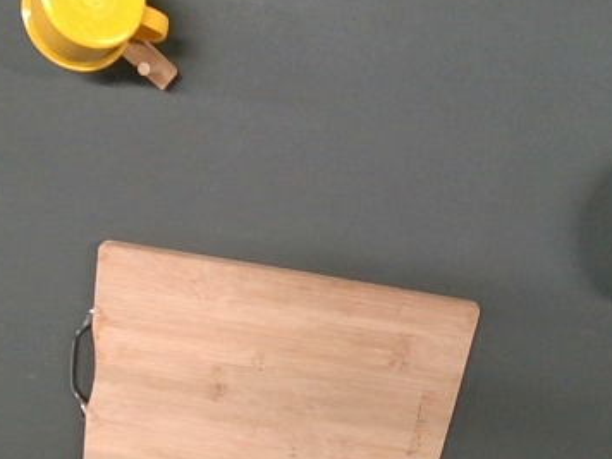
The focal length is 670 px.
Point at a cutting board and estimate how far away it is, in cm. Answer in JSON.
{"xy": [275, 387], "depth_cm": 60.2}
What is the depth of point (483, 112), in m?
0.533
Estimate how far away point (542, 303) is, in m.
0.581
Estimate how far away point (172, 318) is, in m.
0.584
